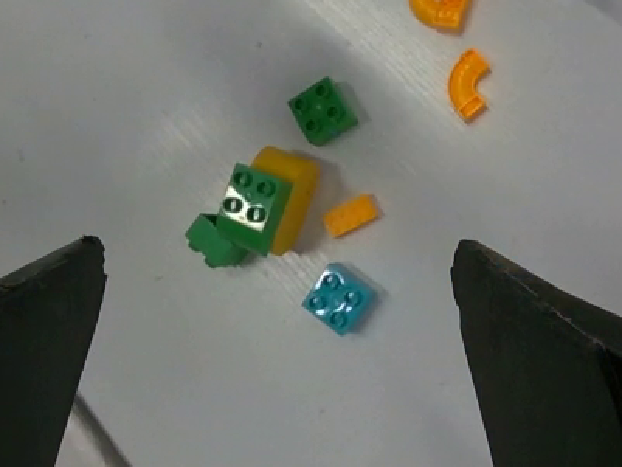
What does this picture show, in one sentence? It shows colourful toy building blocks spread out on a light surface between two dark gripper fingers.
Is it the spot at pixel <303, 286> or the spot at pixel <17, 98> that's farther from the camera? the spot at pixel <17, 98>
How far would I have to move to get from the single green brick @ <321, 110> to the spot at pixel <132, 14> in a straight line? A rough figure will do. about 185 mm
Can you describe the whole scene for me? Several toy building pieces in green, teal, orange and yellow lie scattered on a pale grey surface. A green block with four studs is near the middle, next to a rounded yellow-orange piece, and curved orange pieces sit near the top right. Two dark gripper fingers reach in from the left and right edges.
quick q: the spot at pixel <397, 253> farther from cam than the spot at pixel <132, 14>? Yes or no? no
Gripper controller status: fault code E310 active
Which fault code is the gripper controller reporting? The gripper controller is reporting fault code E310.
